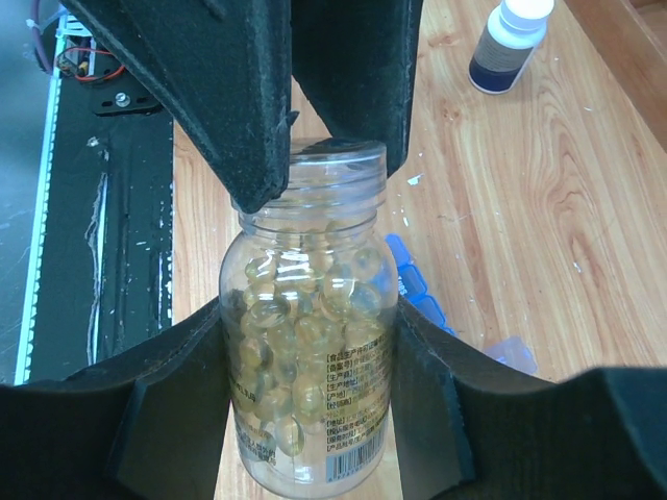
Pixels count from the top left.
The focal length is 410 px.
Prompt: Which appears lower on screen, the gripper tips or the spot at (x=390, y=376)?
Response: the spot at (x=390, y=376)

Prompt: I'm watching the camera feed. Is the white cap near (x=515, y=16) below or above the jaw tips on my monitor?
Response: above

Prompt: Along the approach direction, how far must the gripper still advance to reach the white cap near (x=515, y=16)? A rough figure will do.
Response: roughly 27 centimetres

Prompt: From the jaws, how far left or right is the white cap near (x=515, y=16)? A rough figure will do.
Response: 16 centimetres to the right

